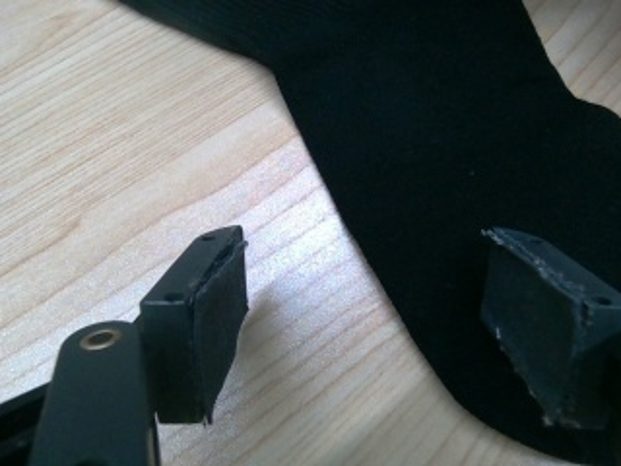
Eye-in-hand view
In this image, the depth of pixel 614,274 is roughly 92 mm.
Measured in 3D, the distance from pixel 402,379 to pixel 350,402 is 14 mm.
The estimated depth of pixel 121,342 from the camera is 64 mm.
